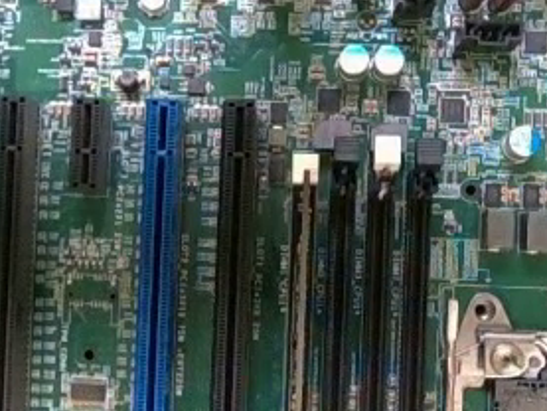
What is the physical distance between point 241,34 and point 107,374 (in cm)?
10.1

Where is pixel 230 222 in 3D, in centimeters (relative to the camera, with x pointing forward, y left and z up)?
(20.4, 1.1, -0.5)

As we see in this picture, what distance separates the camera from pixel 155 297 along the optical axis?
205 millimetres

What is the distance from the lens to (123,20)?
221 millimetres

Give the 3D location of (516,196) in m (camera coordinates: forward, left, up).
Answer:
(0.212, -0.065, 0.002)

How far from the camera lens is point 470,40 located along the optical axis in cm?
20.8

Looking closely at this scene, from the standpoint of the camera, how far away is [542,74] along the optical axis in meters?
0.22

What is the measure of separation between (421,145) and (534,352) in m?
0.06

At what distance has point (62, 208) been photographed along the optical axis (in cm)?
21.6

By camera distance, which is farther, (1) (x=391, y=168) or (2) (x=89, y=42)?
(2) (x=89, y=42)

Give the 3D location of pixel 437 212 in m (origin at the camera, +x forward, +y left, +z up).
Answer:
(0.213, -0.044, -0.002)

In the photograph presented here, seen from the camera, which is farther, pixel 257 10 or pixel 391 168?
pixel 257 10

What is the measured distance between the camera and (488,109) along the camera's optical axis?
0.708ft

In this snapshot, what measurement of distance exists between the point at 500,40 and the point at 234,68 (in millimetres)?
71

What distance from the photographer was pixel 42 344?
0.694ft

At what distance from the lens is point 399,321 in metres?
0.21

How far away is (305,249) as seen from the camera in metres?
0.20

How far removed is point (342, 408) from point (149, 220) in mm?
72

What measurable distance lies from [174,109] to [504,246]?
0.307ft

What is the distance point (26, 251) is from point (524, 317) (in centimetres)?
13.6
